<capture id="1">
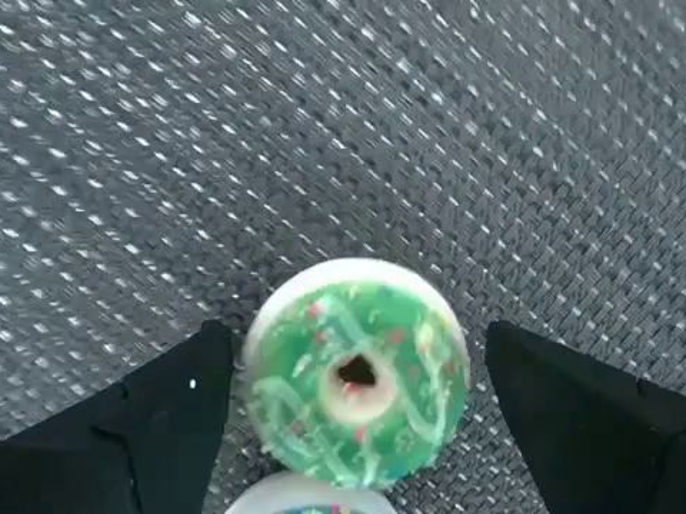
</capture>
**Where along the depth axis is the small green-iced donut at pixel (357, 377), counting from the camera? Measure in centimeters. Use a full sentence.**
The depth at the small green-iced donut at pixel (357, 377) is 9.4 cm.

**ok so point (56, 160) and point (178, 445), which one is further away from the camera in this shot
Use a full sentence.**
Of point (56, 160) and point (178, 445), the more distant from the viewpoint is point (56, 160).

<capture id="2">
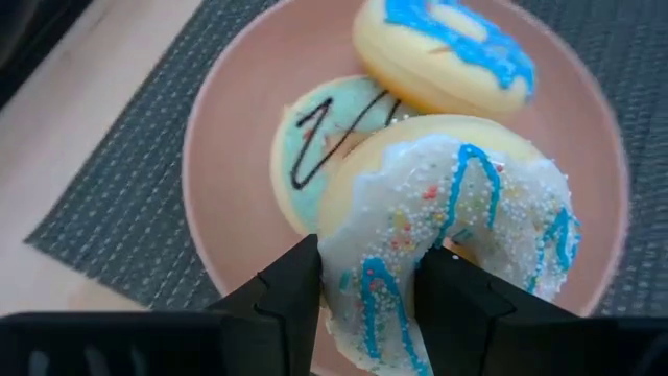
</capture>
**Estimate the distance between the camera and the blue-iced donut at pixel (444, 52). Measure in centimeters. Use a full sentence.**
The camera sees the blue-iced donut at pixel (444, 52) at a depth of 12.2 cm.

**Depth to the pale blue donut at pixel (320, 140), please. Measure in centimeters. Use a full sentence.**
Along the camera's viewing axis, the pale blue donut at pixel (320, 140) is 15.6 cm out.

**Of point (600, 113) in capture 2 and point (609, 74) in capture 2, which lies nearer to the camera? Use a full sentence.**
Measured from the camera, the closer of point (600, 113) in capture 2 and point (609, 74) in capture 2 is point (600, 113) in capture 2.

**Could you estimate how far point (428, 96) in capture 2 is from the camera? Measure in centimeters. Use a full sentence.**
The picture puts point (428, 96) in capture 2 at a depth of 12.8 cm.

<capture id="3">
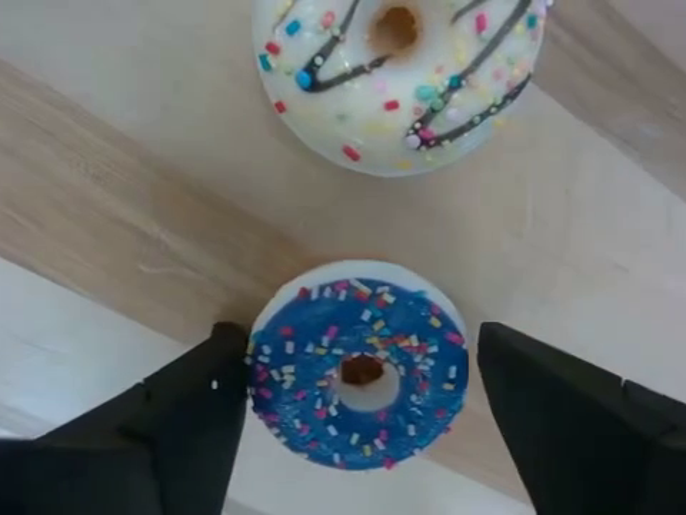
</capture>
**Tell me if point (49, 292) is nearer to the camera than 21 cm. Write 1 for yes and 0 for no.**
1

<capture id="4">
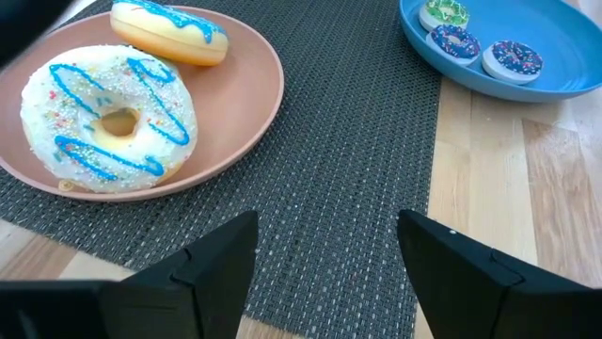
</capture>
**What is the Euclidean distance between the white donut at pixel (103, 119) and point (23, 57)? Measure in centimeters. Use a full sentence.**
The white donut at pixel (103, 119) and point (23, 57) sit about 11.8 cm from each other.

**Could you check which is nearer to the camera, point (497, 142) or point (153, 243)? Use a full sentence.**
Checking point (497, 142) against point (153, 243), the one with less depth is point (153, 243).

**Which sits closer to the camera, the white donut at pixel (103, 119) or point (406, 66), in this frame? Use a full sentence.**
Of the white donut at pixel (103, 119) and point (406, 66), the shallower in depth is the white donut at pixel (103, 119).

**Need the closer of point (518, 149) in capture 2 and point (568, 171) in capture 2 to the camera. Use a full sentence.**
Between point (518, 149) in capture 2 and point (568, 171) in capture 2, the one closer to the camera is point (518, 149) in capture 2.

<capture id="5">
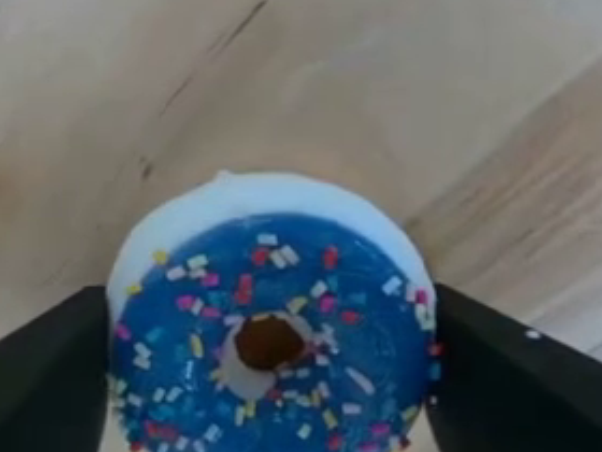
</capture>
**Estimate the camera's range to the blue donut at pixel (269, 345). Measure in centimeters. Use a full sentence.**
The depth of the blue donut at pixel (269, 345) is 9.9 cm.

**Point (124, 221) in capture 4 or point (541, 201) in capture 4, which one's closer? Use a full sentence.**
Looking at point (541, 201) in capture 4 and point (124, 221) in capture 4, what sits nearer the lens is point (124, 221) in capture 4.

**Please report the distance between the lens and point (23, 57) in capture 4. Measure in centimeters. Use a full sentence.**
Point (23, 57) in capture 4 sits 21.2 cm from the camera.

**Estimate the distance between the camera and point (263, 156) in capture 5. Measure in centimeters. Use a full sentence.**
The depth of point (263, 156) in capture 5 is 10.7 cm.

